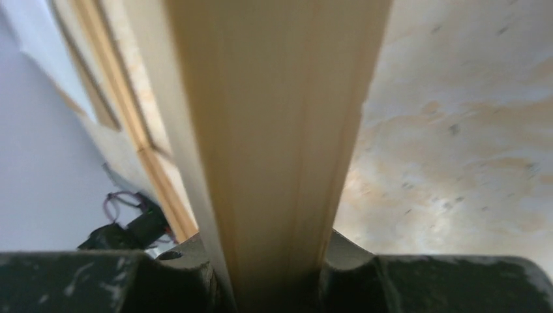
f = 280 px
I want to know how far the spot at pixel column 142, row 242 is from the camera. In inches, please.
Approximately 21.8 in.
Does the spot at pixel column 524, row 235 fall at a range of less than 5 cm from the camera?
No.
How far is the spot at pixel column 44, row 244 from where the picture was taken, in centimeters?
The spot at pixel column 44, row 244 sits about 71.1 cm away.
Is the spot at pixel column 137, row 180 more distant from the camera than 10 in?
Yes.
